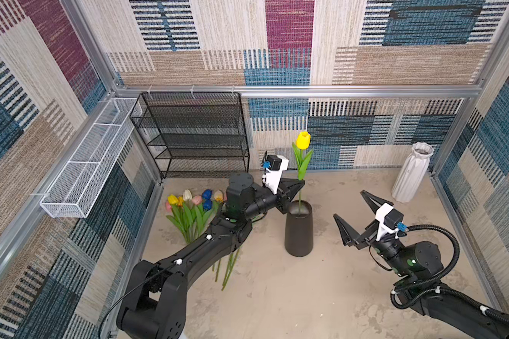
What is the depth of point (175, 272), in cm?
48.2
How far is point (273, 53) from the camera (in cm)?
89.1
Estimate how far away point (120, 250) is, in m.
0.98
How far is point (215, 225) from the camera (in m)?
0.64
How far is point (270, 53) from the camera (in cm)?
89.4
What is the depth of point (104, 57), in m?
0.87
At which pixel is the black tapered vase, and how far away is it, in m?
(298, 232), 0.942 m
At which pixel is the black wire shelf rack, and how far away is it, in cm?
(187, 135), 112.2 cm
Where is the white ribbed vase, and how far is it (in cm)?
(408, 182), 104.6 cm
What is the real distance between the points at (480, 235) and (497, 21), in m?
0.67
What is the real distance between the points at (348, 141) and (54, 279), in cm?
104.1
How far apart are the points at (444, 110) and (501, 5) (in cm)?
33.8
